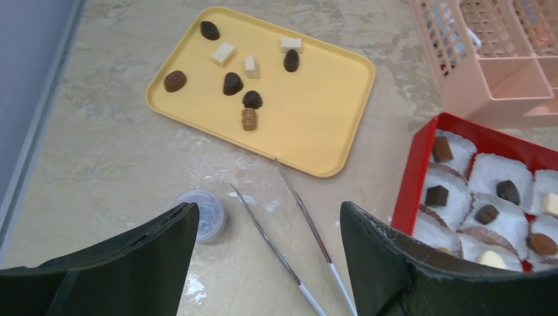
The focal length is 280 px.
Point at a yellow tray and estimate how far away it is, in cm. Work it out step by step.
Position in the image: (329, 131)
Edges: (172, 53), (358, 123)
Apparent size = √((358 - 172)² + (123 - 53)²) = 199 px
Real size ≈ 30.9 cm
Depth = focal length × real size / apparent size = 280 × 30.9 / 199 = 43.5 cm
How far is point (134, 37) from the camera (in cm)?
46.3
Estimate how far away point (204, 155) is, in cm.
39.5
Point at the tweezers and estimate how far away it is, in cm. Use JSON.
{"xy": [305, 212], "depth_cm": 37.1}
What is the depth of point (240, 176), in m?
0.386
